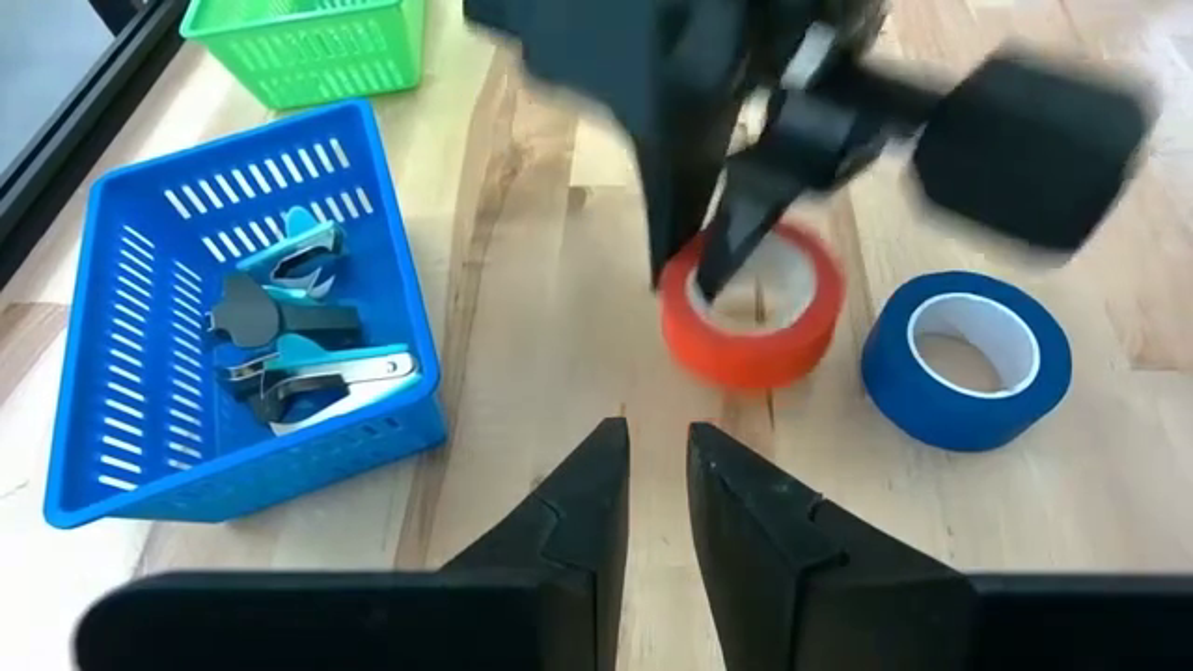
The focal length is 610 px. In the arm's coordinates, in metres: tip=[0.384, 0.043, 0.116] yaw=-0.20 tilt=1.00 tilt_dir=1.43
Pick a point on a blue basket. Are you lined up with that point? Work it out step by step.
Blue basket: at (168, 455)
Where the gripper would land, going straight down: (665, 600)
Gap right in the image ≈ -0.172 m
Gap up in the image ≈ 0.046 m
Image right, in the arm's axes = (cos(yaw), sin(yaw)) = (cos(-0.20), sin(-0.20)) = (0.980, -0.199)
Image up, in the arm's axes = (-sin(yaw), cos(yaw)) = (0.199, 0.980)
Move = gap right * image right + gap up * image up = -0.172 * (0.980, -0.199) + 0.046 * (0.199, 0.980) = (-0.159, 0.079) m
New position = tip + move = (0.384, 0.043) + (-0.159, 0.079) = (0.225, 0.122) m
Distance to move = sqrt((-0.159)^2 + 0.079^2) = 0.178 m
Lined up (within 0.02 m)? 0.178 >= 0.02, so no
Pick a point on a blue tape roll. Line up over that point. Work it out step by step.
Blue tape roll: at (955, 304)
Where the gripper would land, going straight down: (665, 600)
Gap right in the image ≈ 0.112 m
Gap up in the image ≈ 0.092 m
Image right, in the arm's axes = (cos(yaw), sin(yaw)) = (cos(-0.20), sin(-0.20)) = (0.980, -0.199)
Image up, in the arm's axes = (-sin(yaw), cos(yaw)) = (0.199, 0.980)
Move = gap right * image right + gap up * image up = 0.112 * (0.980, -0.199) + 0.092 * (0.199, 0.980) = (0.128, 0.068) m
New position = tip + move = (0.384, 0.043) + (0.128, 0.068) = (0.512, 0.111) m
Distance to move = sqrt(0.128^2 + 0.068^2) = 0.145 m
Lined up before the move (within 0.02 m)? 0.145 >= 0.02, so no
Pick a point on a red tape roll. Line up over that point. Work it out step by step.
Red tape roll: at (755, 360)
Where the gripper would land, going straight down: (665, 600)
Gap right in the image ≈ 0.034 m
Gap up in the image ≈ 0.061 m
Image right, in the arm's axes = (cos(yaw), sin(yaw)) = (cos(-0.20), sin(-0.20)) = (0.980, -0.199)
Image up, in the arm's axes = (-sin(yaw), cos(yaw)) = (0.199, 0.980)
Move = gap right * image right + gap up * image up = 0.034 * (0.980, -0.199) + 0.061 * (0.199, 0.980) = (0.045, 0.053) m
New position = tip + move = (0.384, 0.043) + (0.045, 0.053) = (0.429, 0.096) m
Distance to move = sqrt(0.045^2 + 0.053^2) = 0.070 m
Lined up before the move (within 0.02 m)? 0.070 >= 0.02, so no
